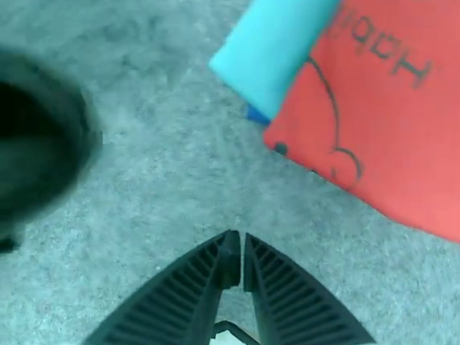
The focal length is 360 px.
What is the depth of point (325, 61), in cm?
20.0
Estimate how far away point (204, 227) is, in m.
0.254
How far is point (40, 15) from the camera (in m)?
0.231
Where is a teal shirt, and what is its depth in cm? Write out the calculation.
Pixel: (277, 38)
Edges: (239, 18), (306, 57)
Apparent size = √((306 − 239)² + (57 − 18)²) = 78 px
Actual size ≈ 4.3 cm
Distance from the camera = focal length × actual size ÷ apparent size = 360 × 4.3 ÷ 78 = 19.8 cm
